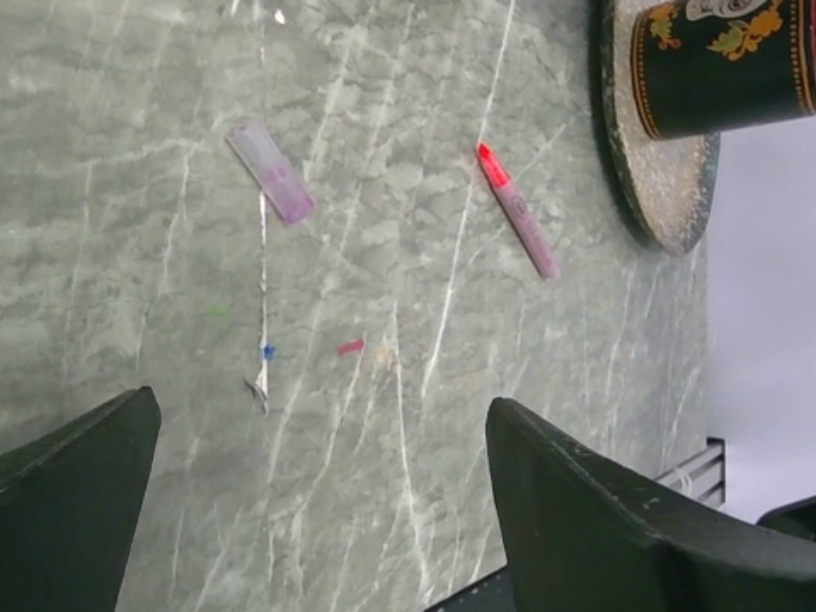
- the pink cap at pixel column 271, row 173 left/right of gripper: left
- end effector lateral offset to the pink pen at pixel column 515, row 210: 95 millimetres right
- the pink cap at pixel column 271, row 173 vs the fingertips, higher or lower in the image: higher
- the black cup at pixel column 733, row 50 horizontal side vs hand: right
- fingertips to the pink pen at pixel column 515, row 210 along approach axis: 202 millimetres
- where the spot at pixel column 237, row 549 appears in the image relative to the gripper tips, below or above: below
